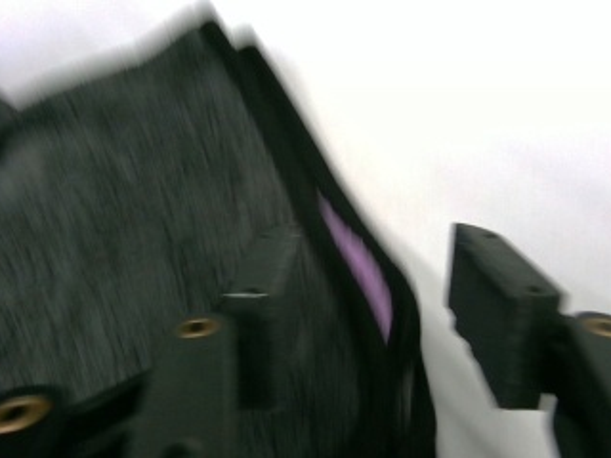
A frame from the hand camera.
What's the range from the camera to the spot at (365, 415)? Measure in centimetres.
around 9.5 centimeters
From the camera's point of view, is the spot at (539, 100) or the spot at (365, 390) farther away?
the spot at (539, 100)
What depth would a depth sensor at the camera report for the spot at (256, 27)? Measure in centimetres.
around 23.9 centimeters
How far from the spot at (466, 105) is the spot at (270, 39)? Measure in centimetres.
around 11.7 centimeters
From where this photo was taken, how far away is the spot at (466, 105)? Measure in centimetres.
around 17.7 centimeters
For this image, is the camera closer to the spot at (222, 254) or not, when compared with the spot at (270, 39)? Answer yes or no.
yes
